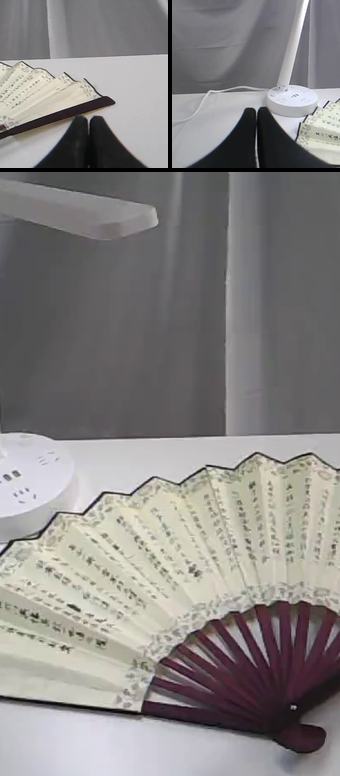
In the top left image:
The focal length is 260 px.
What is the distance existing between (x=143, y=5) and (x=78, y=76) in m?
0.82

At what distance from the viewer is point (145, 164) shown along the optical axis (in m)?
0.37

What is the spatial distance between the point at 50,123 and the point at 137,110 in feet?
0.51

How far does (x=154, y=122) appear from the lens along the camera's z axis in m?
0.45

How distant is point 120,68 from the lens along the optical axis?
62.2cm

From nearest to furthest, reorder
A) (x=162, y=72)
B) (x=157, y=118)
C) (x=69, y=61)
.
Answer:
(x=157, y=118) < (x=162, y=72) < (x=69, y=61)

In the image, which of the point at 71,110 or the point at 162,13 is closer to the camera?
the point at 71,110

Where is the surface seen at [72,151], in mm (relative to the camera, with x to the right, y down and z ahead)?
(-3, 21, 84)

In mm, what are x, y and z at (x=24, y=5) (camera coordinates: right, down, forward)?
(-294, -389, 1289)

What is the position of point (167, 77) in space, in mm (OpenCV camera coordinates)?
(183, -13, 572)

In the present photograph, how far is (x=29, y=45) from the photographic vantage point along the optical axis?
54.48 inches

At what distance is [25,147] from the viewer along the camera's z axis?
40.9 cm

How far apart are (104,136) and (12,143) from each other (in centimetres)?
35.3

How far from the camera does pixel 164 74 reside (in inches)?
23.07

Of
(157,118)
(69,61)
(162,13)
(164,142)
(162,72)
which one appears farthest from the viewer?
(162,13)

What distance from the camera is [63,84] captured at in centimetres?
55.8

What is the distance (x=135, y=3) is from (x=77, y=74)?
2.614 feet

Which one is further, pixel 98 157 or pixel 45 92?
pixel 45 92

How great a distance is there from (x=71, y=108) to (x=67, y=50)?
936 millimetres

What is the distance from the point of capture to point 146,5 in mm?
1261

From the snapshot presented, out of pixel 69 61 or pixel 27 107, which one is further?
pixel 69 61

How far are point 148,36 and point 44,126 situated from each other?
1021 mm

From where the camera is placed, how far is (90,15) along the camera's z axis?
1291 millimetres
